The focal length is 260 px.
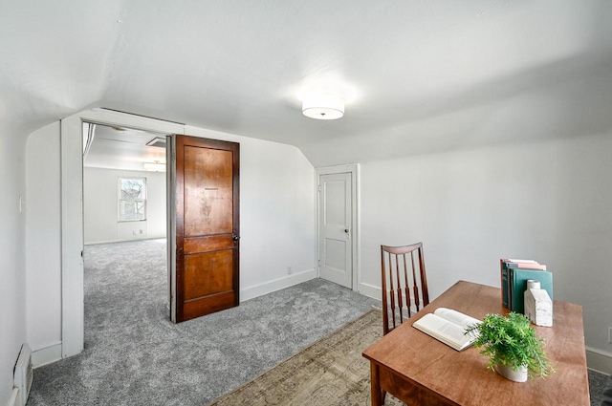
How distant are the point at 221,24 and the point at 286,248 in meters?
3.30

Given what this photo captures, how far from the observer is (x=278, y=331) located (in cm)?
278

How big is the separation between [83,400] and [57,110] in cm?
207

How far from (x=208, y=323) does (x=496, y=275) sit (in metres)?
3.13

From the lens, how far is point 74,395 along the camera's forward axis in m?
1.88

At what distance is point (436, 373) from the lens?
1007mm

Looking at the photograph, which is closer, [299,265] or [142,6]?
[142,6]

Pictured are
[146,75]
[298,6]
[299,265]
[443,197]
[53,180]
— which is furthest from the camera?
[299,265]

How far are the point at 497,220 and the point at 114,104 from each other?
12.7 feet

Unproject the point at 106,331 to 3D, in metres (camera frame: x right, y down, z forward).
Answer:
(-2.09, 1.35, 2.73)

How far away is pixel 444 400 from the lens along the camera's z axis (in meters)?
0.90

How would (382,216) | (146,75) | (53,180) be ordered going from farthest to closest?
(382,216)
(53,180)
(146,75)

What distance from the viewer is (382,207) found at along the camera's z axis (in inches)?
143

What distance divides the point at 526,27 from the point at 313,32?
41.1 inches

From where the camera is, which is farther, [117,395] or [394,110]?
[394,110]

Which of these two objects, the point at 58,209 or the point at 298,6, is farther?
the point at 58,209

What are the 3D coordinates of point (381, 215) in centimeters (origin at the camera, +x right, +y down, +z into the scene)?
(105, 17, 365)

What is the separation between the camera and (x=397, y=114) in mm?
2561

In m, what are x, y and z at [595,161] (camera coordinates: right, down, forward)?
(2.36, -0.33, 2.12)

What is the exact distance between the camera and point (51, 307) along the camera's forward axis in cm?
231

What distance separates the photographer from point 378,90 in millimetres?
2021

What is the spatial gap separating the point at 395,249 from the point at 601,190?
1.78 meters

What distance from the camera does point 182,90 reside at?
6.77ft
